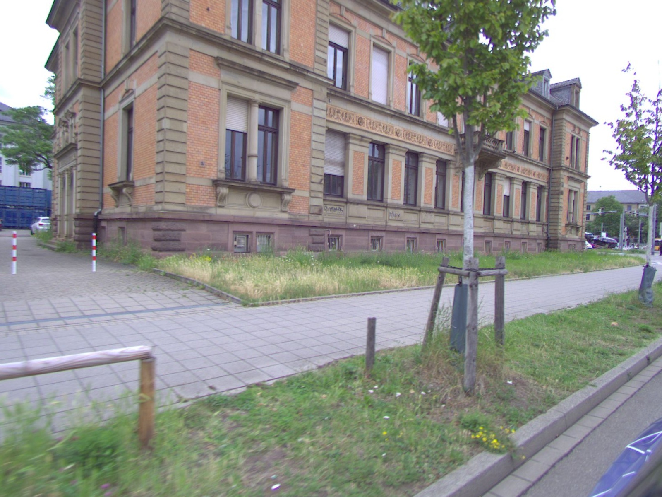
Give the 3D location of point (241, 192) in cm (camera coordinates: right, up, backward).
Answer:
(-286, 172, -1298)

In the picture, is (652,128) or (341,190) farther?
(341,190)

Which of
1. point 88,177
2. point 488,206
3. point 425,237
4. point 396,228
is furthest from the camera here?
point 488,206

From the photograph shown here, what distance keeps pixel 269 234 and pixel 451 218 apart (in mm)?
12408

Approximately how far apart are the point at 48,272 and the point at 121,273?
61.8 inches

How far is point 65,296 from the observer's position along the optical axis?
678 centimetres

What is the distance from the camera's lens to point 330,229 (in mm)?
16577

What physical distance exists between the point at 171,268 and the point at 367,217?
1009 centimetres

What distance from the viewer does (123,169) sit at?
14.6 metres

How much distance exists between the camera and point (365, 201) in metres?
17.8

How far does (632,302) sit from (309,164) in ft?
32.9

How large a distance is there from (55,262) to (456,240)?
18.8m

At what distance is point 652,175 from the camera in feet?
31.4

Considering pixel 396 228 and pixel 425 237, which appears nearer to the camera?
pixel 396 228

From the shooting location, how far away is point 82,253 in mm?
15329

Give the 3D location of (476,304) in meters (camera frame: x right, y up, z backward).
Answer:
(2.95, -1.09, -8.53)

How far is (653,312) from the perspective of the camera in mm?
8653

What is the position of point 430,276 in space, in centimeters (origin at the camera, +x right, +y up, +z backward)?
(265, -73, -1115)

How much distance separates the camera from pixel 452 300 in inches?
345

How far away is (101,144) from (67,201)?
366cm

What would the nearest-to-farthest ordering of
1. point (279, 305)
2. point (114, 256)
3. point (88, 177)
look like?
point (279, 305)
point (114, 256)
point (88, 177)

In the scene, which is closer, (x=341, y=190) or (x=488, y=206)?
(x=341, y=190)

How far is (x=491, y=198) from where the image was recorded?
26.3m
